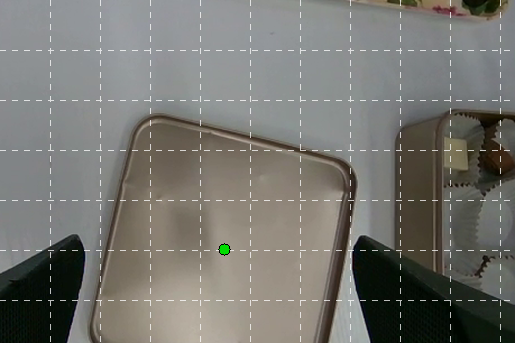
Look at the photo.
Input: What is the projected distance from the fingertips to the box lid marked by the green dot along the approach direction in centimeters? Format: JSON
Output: {"value_cm": 10.9}
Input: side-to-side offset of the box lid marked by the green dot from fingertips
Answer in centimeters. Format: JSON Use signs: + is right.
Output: {"right_cm": 0.2}
